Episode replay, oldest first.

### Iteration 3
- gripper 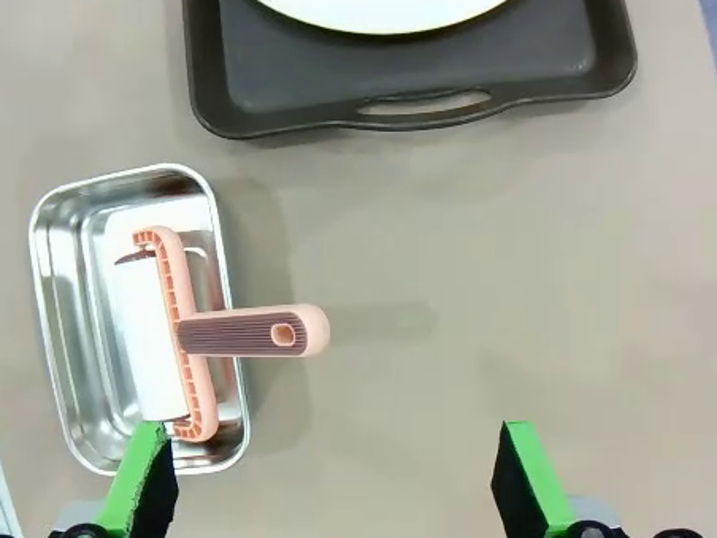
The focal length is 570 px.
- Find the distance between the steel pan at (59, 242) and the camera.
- 0.35 meters
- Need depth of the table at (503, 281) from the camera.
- 0.37 meters

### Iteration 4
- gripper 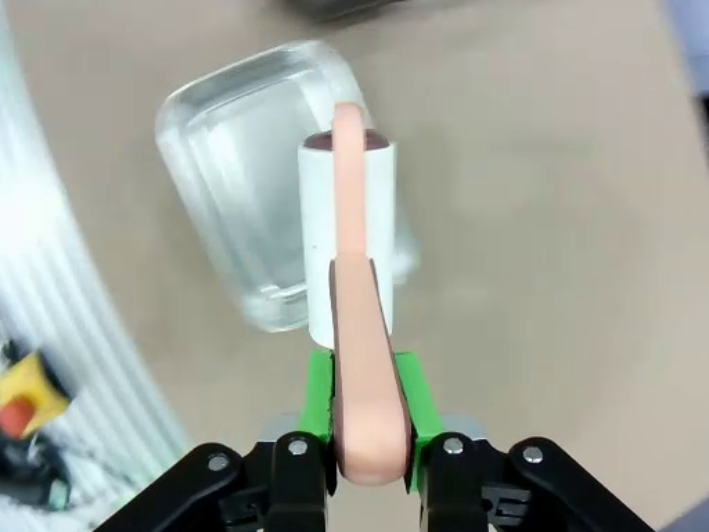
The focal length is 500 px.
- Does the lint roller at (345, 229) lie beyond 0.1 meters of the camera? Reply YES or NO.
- YES

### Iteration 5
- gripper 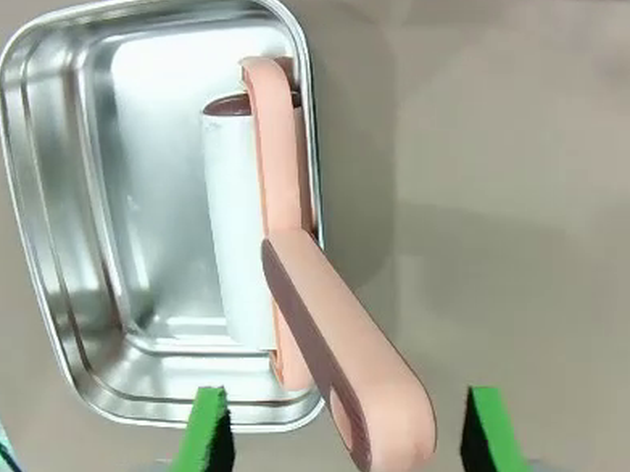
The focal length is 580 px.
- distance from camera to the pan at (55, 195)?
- 0.25 meters
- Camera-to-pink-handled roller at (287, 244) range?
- 0.20 meters
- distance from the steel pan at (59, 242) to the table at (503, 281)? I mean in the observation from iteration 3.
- 0.29 meters

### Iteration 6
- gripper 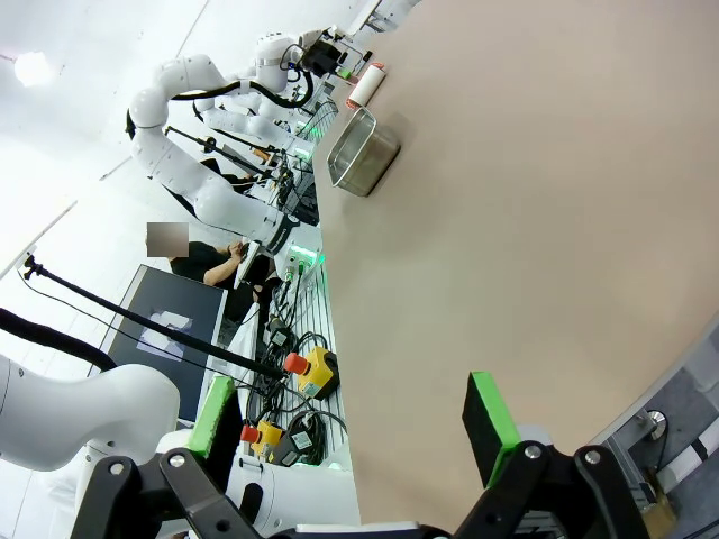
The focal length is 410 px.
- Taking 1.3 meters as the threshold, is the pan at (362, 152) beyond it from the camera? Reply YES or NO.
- NO
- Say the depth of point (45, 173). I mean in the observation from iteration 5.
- 0.24 meters

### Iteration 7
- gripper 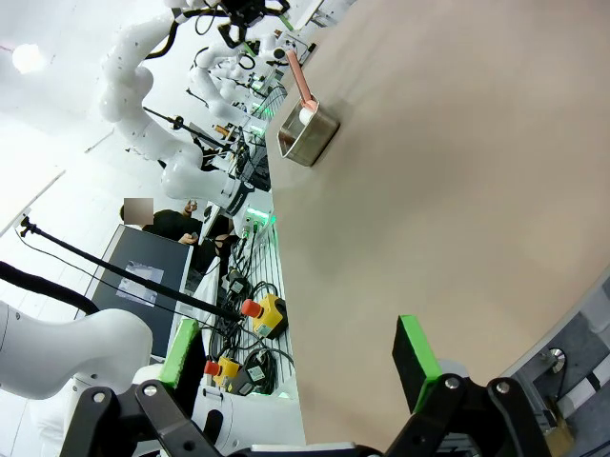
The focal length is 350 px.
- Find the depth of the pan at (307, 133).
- 0.60 meters
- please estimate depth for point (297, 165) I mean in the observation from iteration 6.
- 2.28 meters
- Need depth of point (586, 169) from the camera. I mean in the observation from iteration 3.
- 0.36 meters
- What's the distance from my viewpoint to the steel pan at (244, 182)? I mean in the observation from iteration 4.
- 0.38 meters
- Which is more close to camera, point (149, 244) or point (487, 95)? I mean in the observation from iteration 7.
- point (487, 95)
